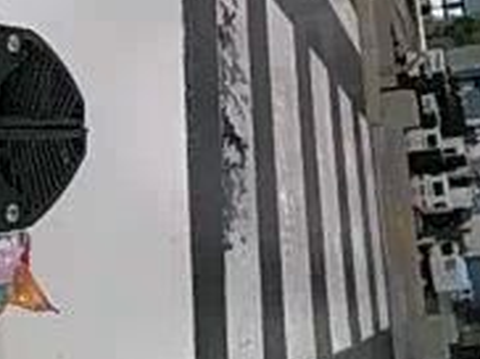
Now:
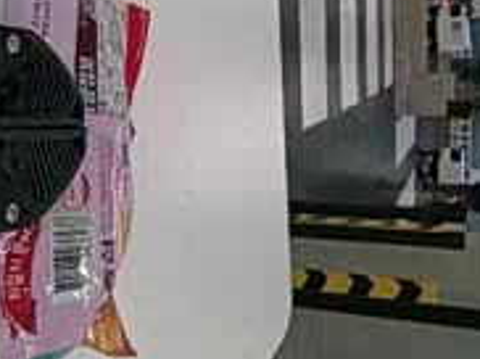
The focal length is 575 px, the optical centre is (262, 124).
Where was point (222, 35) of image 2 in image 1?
[115, 234]
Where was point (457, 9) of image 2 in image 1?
[448, 247]
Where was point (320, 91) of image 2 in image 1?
[307, 335]
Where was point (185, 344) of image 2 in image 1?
out of view
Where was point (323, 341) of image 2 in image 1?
out of view
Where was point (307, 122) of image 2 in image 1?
out of view
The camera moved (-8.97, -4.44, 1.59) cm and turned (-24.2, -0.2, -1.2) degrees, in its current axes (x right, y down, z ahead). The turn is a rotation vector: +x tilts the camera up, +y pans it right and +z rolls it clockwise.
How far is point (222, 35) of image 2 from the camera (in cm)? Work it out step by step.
Match in image 1: (115, 234)
Lens distortion: small
With the camera's turn undone = (115, 234) rotated by (24.2, 0.2, 1.2) degrees = (116, -16)
Parallax in x = 116 - 222 = -106 px
Pixels from centre = 116 - 262 = -146 px
Depth = (focal length * move right - pixels from centre * move ahead) / parallax = (575 * (-8.97) - (-146) * 1.59) / (-106) = (-5157.75 - (-232.14)) / (-106) = -4925.61 / (-106) = 46.5 cm
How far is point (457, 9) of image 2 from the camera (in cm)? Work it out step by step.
Match in image 1: (448, 247)
Lens distortion: small
With the camera's turn undone = (448, 247) rotated by (24.2, 0.2, 1.2) degrees = (450, 4)
Parallax in x = 450 - 457 = -7 px, too small to triangulate
Depth ≈ 890.9 cm
